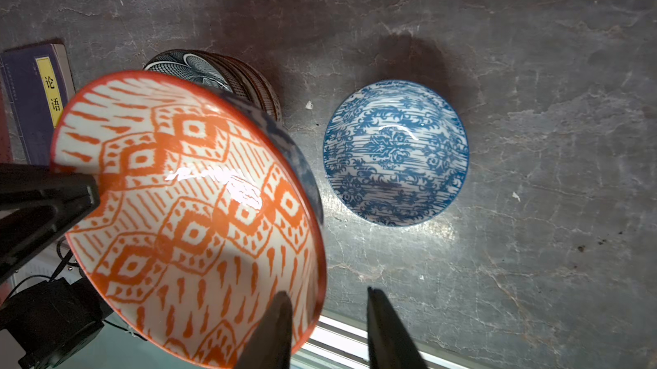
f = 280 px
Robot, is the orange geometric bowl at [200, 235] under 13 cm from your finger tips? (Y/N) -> Y
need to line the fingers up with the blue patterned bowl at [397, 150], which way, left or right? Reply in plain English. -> Measured against the claw, the blue patterned bowl at [397, 150] lies right.
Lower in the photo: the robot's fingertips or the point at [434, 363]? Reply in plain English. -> In the photo, the point at [434, 363] appears lower than the robot's fingertips.
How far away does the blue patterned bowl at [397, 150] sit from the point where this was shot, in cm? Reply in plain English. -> From the viewpoint of this photo, the blue patterned bowl at [397, 150] is 27.7 cm away.
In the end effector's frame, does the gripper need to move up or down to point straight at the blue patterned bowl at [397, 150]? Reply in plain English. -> In the tool frame, the vertical direction toward the blue patterned bowl at [397, 150] is down.
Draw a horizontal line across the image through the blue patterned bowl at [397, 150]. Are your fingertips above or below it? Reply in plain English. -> The fingertips appear below the blue patterned bowl at [397, 150] in the image.
